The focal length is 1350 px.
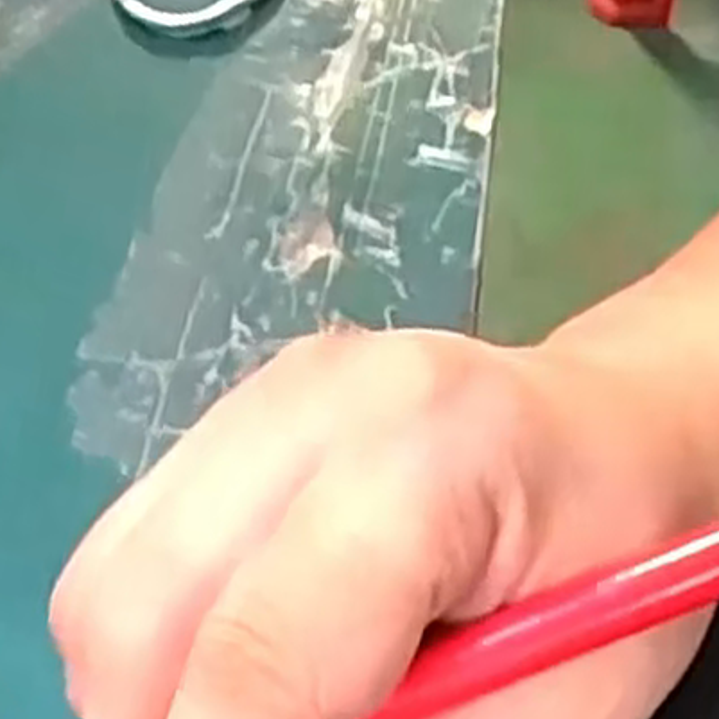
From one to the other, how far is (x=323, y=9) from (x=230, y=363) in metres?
0.131

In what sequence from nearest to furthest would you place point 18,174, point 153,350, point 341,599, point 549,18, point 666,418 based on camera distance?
point 341,599 → point 666,418 → point 153,350 → point 18,174 → point 549,18

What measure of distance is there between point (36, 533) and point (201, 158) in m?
0.122

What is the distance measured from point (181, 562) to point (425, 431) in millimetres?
36

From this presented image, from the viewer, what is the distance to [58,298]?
1.233 ft

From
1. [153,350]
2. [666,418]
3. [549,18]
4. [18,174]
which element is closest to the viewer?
[666,418]

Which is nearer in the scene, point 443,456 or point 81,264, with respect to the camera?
point 443,456

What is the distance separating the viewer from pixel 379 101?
407 millimetres

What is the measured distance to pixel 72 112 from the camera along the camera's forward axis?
416 mm

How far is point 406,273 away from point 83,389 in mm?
93

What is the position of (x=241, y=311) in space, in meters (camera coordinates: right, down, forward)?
(-0.032, -0.013, 0.368)

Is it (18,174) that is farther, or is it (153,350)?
(18,174)

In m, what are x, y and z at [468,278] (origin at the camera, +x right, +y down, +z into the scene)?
(0.030, -0.022, 0.372)

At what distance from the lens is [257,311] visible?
1.209ft

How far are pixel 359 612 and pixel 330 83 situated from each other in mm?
273

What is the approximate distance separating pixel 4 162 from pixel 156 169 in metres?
0.049

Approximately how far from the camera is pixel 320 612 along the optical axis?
0.160 m

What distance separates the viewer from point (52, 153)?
0.408m

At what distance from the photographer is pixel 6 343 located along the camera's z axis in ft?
1.207

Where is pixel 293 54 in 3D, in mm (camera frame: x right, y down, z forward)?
(-21, -96, 420)

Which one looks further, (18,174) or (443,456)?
(18,174)

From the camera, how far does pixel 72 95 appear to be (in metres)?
0.418

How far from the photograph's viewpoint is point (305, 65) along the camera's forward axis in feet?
1.365
